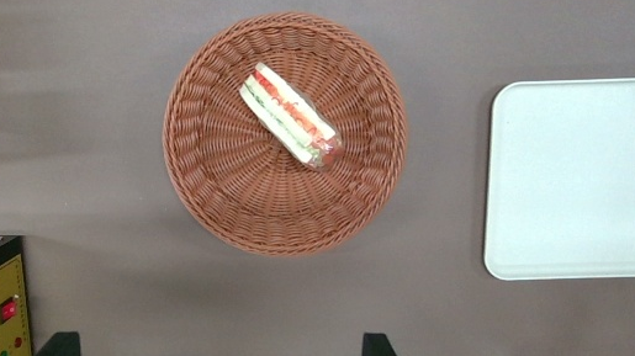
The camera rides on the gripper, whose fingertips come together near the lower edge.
the sandwich located at <287, 115> left/right from fingers:
Right 4.4 centimeters
the sandwich located at <287, 115> depth:
52.6 centimeters
